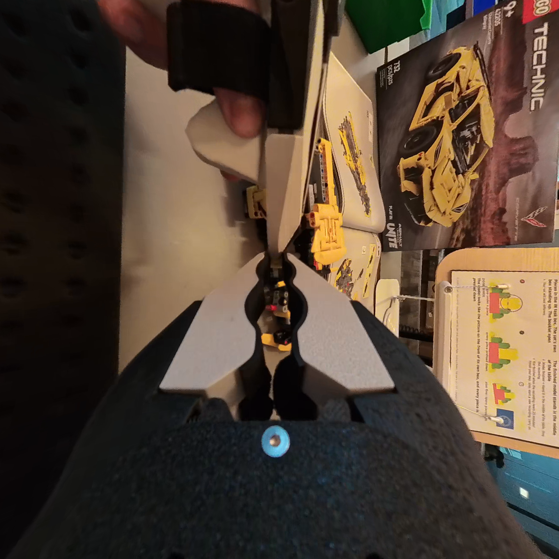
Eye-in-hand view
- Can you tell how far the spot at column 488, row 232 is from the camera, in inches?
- 16.7 inches
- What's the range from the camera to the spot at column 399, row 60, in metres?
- 0.460 metres
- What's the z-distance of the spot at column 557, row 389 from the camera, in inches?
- 15.0 inches
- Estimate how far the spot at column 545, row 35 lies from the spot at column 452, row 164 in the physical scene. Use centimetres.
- 18.7 centimetres
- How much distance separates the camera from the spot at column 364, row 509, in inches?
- 1.6 inches
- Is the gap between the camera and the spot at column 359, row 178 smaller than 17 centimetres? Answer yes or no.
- no
